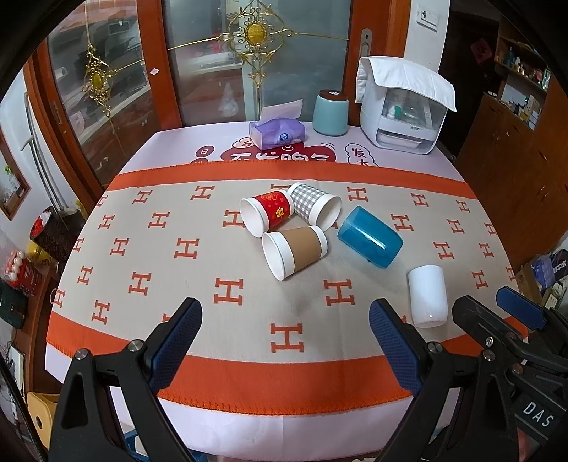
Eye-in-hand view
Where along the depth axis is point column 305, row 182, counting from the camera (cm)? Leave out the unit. 47.2
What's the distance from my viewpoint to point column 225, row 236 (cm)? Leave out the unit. 38.5
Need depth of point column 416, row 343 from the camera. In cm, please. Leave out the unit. 7.1
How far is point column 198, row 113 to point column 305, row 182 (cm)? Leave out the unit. 53.5
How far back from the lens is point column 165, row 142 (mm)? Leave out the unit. 611
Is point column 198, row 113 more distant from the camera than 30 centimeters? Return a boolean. true
